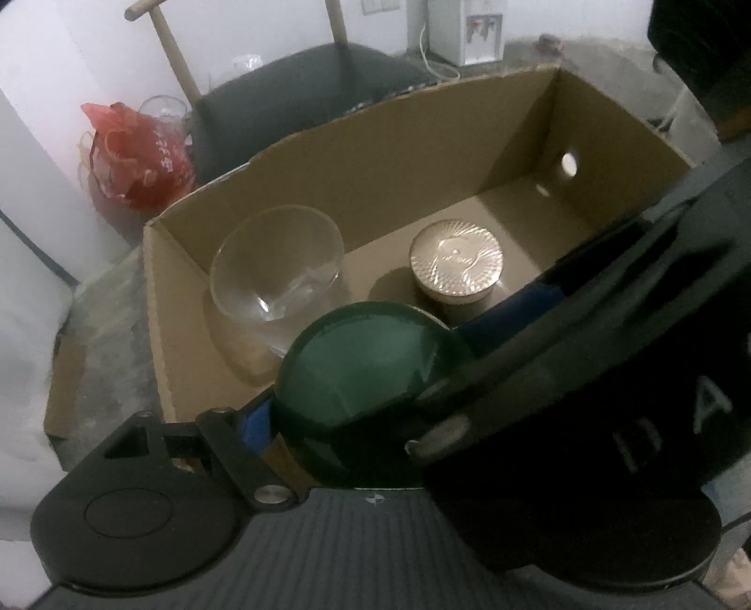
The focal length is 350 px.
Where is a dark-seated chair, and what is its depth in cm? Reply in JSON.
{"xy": [300, 89], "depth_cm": 50.0}
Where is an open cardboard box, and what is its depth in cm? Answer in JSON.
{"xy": [422, 140], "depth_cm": 21.9}
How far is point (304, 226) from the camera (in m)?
0.199
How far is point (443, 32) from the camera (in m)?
1.095
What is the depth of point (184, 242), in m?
0.195
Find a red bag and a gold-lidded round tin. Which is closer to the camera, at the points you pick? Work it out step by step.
Red bag: pixel (136, 159), depth ≈ 70.2 cm
Gold-lidded round tin: pixel (455, 262), depth ≈ 20.1 cm
Compare the depths: 20.1 < 70.2
Closer to the camera: gold-lidded round tin
